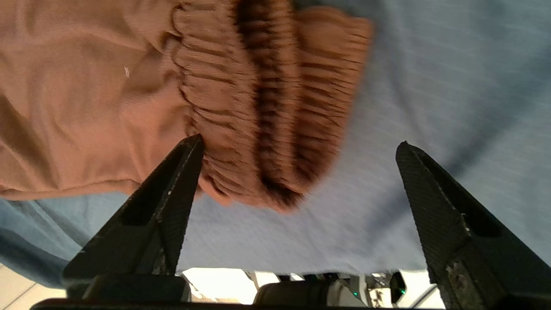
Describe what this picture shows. An open black gripper is over a brownish-orange garment with a gathered elastic band, lying on blue-grey fabric.
Give an estimate of the distance between the gathered waistband at 267,85 and the surface at 388,74. (in cm) Answer in JSON. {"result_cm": 5.5}
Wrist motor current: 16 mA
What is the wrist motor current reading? The wrist motor current is 16 mA.
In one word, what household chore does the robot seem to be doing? Laundry
Which is closer: the gathered waistband at 267,85, the surface at 368,192? Answer in JSON. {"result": "gathered waistband at 267,85"}
Which object, the surface at 387,258 or the surface at 436,97, has more distance to the camera? Answer in JSON. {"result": "surface at 387,258"}
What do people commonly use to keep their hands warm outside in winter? Gloves or mittens
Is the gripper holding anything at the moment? No, its fingers are open and nothing is gripped between them.
